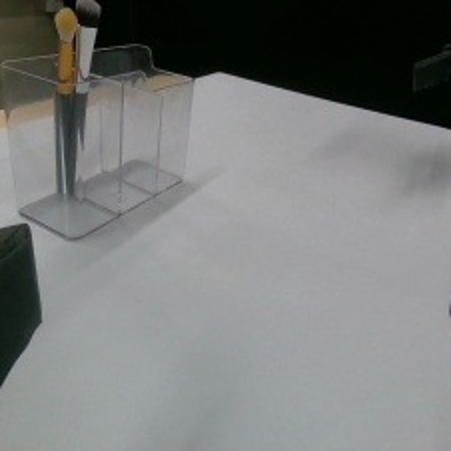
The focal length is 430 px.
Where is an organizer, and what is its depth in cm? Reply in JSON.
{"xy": [96, 134], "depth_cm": 25.6}
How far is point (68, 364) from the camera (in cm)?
19.5
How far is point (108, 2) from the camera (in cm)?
143.0
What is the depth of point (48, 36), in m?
1.768
